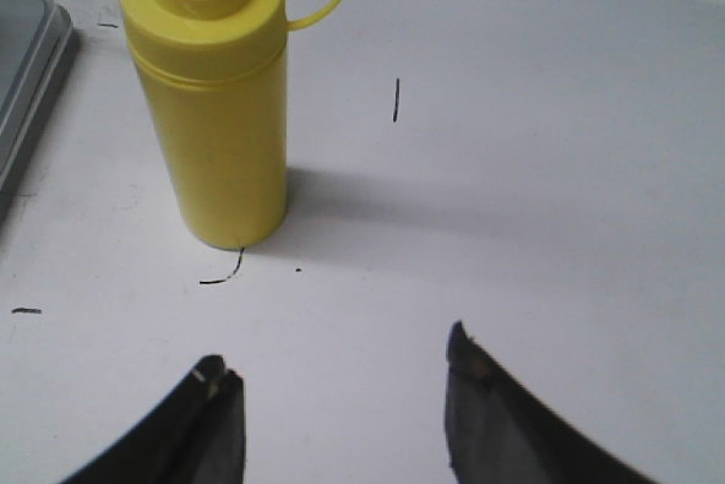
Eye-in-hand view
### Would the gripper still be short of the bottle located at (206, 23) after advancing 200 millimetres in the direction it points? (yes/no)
no

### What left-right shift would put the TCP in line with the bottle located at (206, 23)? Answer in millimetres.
47 millimetres to the left

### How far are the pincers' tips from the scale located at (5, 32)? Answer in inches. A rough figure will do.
approx. 14 inches

